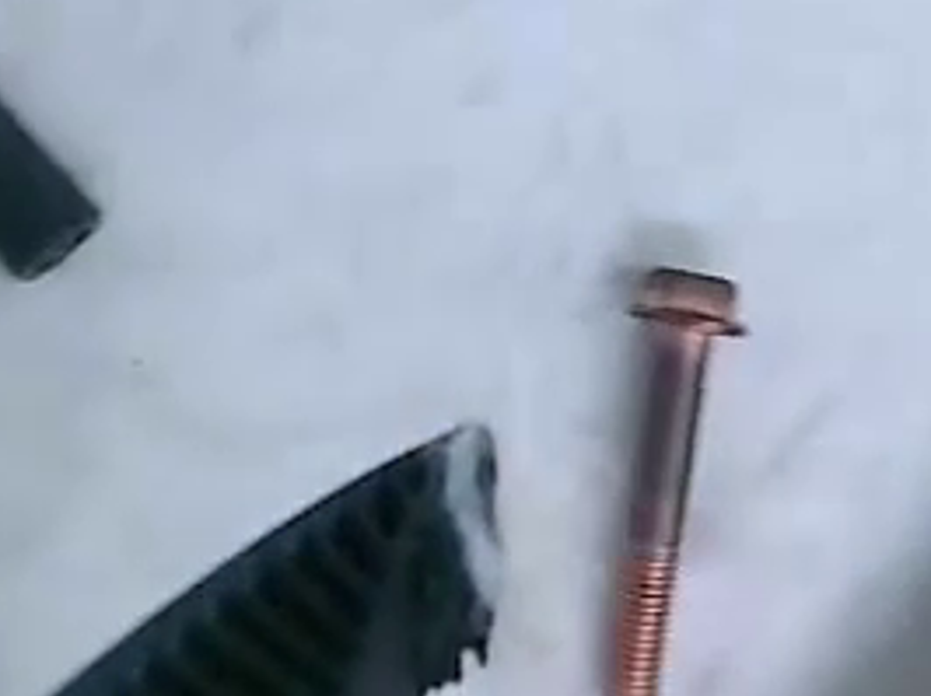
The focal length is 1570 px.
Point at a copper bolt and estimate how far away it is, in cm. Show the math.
Location: (687, 309)
Edges: (664, 661), (689, 274)
Size in the image = √((689 − 664)² + (661 − 274)²) = 388 px
Physical size ≈ 6.1 cm
Distance = focal length × physical size ÷ size in the image = 1570 × 6.1 ÷ 388 = 24.7 cm
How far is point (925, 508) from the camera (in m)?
0.255
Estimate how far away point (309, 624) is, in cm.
10.6
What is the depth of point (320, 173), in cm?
24.7
